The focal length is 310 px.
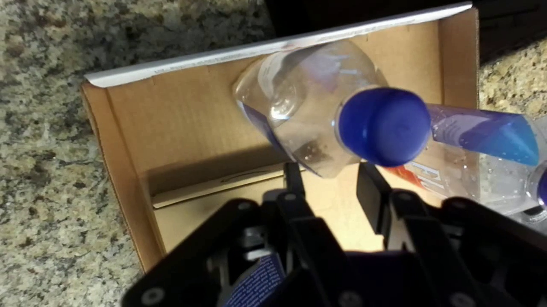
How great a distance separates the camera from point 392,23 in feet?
0.867

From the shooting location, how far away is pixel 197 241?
99mm

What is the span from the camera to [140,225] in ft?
0.832

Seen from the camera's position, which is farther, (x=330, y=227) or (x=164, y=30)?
(x=330, y=227)

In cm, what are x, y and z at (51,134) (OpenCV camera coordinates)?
(-17.6, -1.6, 24.7)

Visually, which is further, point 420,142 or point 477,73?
point 477,73

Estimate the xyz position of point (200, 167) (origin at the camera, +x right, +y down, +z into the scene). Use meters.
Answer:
(-0.067, 0.012, 0.280)

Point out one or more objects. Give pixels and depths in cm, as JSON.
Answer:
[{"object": "cardboard tray", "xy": [205, 111], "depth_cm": 27.0}]

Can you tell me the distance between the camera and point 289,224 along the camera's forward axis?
10.1 cm

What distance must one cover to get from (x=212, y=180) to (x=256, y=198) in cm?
4.4

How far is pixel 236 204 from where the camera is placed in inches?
4.68

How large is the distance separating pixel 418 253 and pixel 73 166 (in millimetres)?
266

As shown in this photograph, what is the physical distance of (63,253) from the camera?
10.66 inches

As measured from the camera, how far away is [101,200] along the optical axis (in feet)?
0.881

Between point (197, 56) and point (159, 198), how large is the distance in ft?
0.397

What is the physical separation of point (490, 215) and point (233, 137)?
0.680 ft

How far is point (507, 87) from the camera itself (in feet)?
1.162
